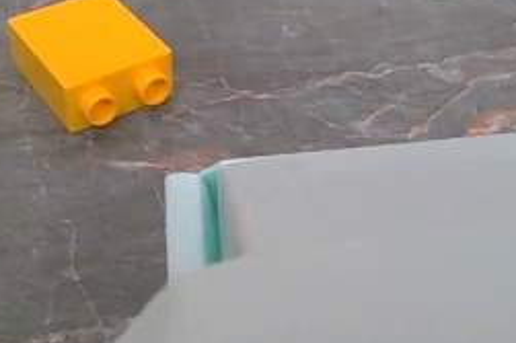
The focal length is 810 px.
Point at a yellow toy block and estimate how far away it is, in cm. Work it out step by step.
Position in the image: (87, 52)
Opposite edges: (28, 81), (157, 38)
Size in the image = sqrt((157 - 28)**2 + (81 - 38)**2) = 136 px
Real size ~ 3.7 cm
Depth = focal length * real size / size in the image = 810 * 3.7 / 136 = 22.0 cm
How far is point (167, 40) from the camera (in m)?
0.247
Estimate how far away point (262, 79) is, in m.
0.233
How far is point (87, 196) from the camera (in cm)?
19.8
